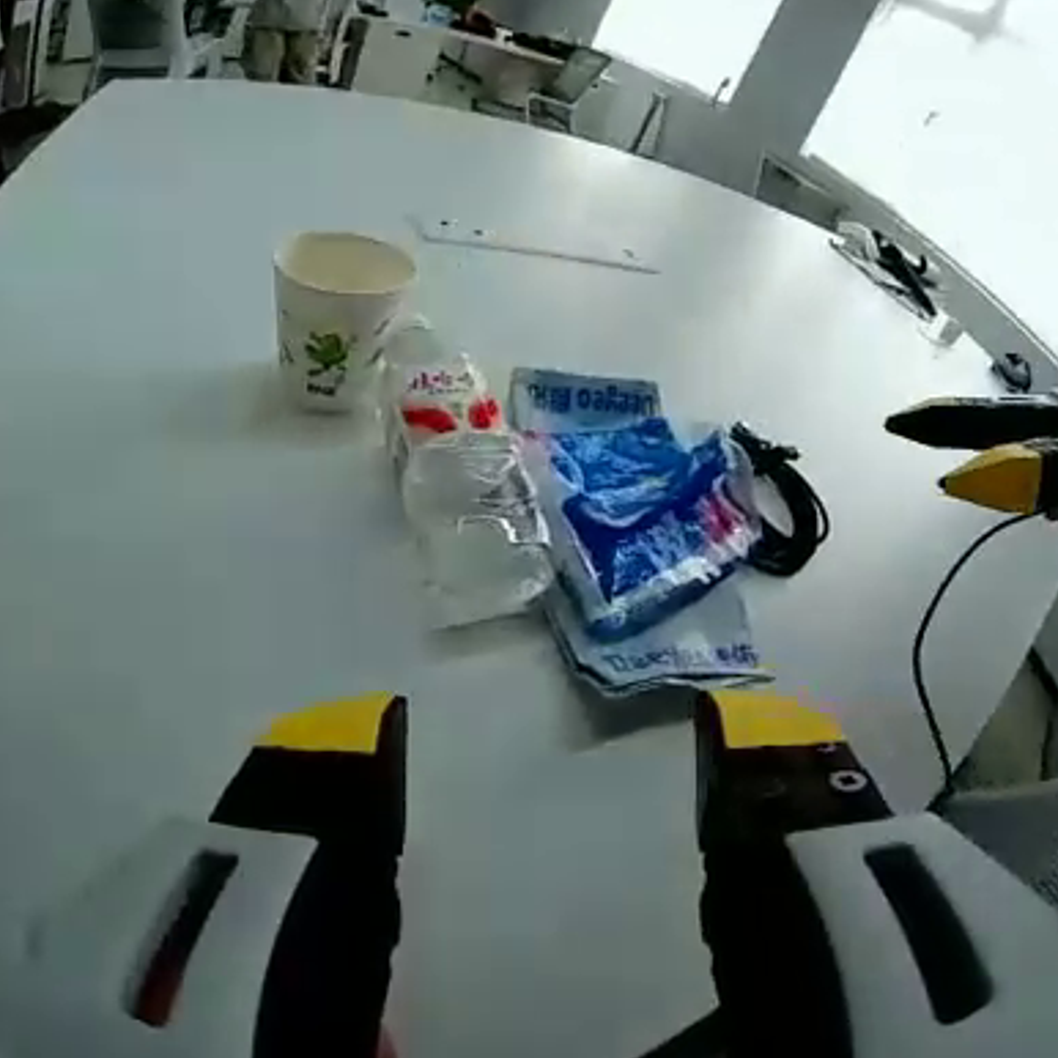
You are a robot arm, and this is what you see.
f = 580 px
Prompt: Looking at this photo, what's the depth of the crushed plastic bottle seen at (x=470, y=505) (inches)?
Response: 9.6 in

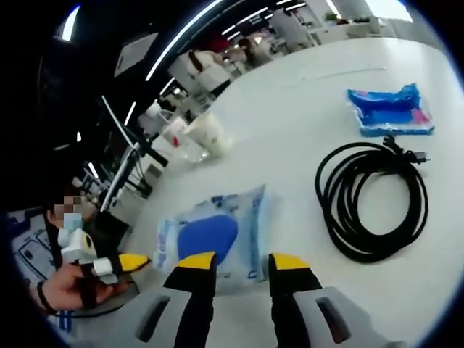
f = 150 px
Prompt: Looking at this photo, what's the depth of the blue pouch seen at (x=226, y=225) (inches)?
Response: 6.8 in

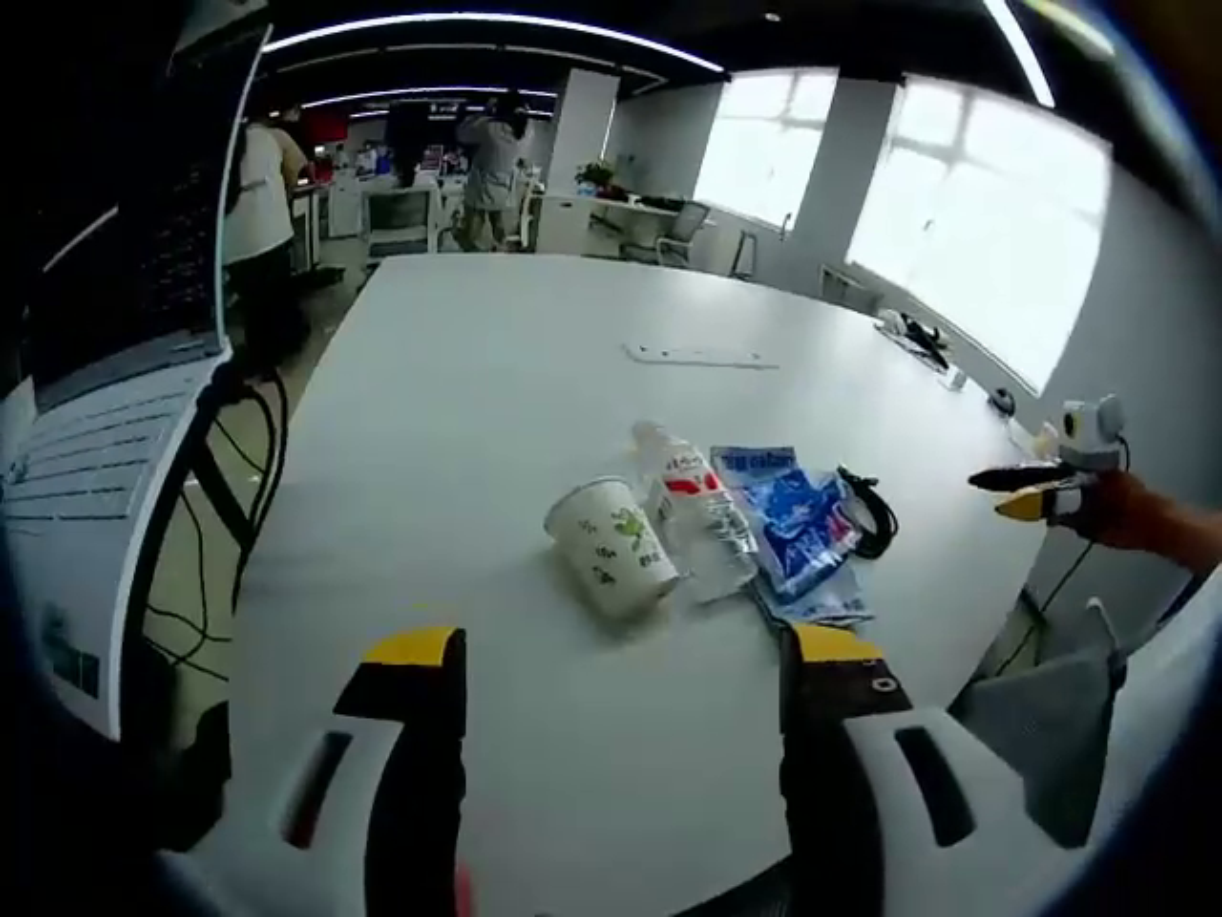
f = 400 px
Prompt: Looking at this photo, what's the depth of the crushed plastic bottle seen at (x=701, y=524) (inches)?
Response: 11.5 in

